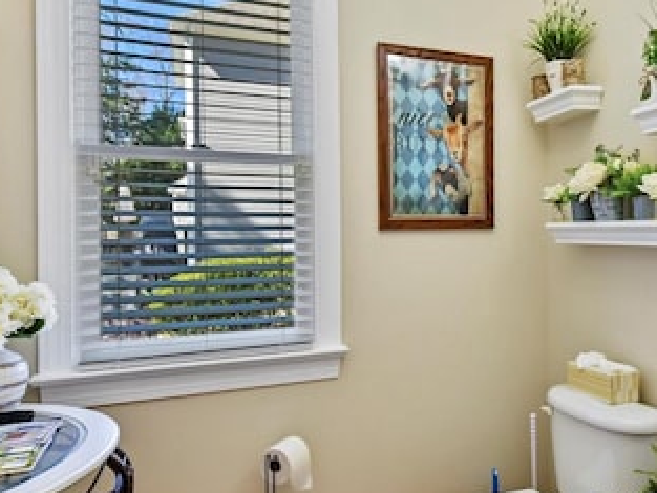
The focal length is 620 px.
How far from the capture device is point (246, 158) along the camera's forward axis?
216cm

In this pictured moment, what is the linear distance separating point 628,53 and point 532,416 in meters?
1.41

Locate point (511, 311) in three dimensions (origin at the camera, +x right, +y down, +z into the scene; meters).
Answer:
(0.73, 0.26, 2.37)

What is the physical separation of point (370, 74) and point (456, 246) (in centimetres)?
71

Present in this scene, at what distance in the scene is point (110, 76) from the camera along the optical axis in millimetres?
2078

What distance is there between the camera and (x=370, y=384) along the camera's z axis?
224 cm

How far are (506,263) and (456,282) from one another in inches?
9.1

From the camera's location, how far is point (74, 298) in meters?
2.02

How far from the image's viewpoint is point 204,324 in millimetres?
2152

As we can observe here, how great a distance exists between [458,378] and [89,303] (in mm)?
1272

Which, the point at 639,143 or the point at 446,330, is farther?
the point at 446,330

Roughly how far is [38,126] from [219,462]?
45.6 inches

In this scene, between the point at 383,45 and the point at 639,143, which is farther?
the point at 383,45

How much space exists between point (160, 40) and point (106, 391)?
3.60 feet

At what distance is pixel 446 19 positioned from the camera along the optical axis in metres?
2.28

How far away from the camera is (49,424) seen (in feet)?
5.19

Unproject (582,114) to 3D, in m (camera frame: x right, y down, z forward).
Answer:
(0.93, -0.49, 2.11)

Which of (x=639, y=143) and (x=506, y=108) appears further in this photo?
(x=506, y=108)

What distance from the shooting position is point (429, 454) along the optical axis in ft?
7.56

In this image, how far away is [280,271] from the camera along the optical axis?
2215mm

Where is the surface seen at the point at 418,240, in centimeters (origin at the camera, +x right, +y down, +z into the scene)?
(35, -2, 228)
